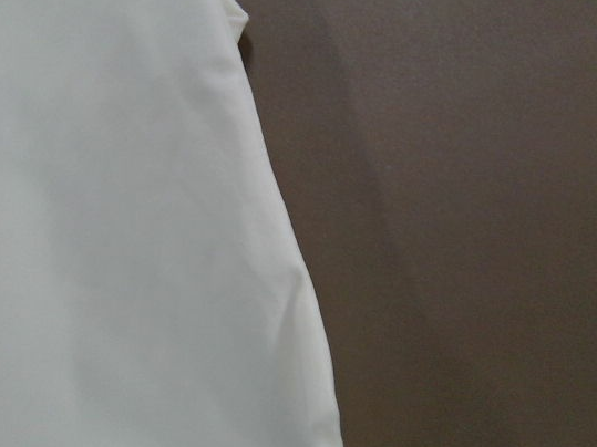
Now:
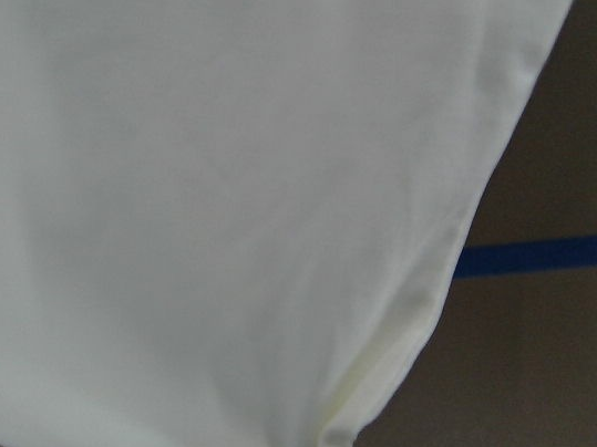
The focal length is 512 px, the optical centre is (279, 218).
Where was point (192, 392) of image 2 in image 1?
out of view
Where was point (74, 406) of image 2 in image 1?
out of view
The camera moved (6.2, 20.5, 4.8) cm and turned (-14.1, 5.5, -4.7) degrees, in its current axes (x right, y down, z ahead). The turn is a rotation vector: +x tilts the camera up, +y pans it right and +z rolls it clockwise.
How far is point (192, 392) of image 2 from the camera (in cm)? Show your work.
In image 1: out of view, so can't triangulate
Depth ≈ 18.7 cm
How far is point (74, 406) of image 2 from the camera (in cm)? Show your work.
In image 1: out of view, so can't triangulate
Depth ≈ 19.7 cm
